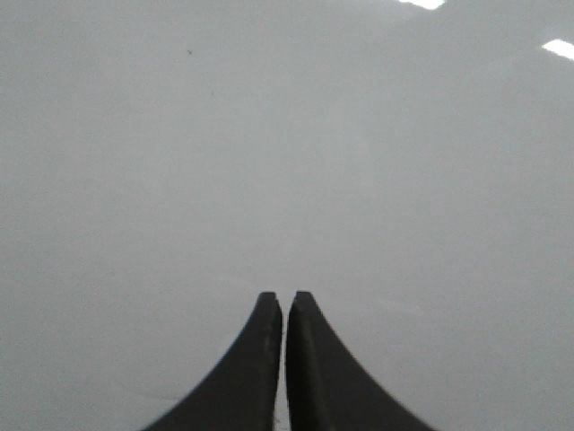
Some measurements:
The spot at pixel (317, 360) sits 81 mm from the camera.
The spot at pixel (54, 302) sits 238 mm from the camera.
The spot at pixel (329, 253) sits 267 mm from the camera.
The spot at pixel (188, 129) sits 249 mm from the camera.
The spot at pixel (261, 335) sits 88 mm from the camera.
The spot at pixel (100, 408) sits 245 mm from the camera.
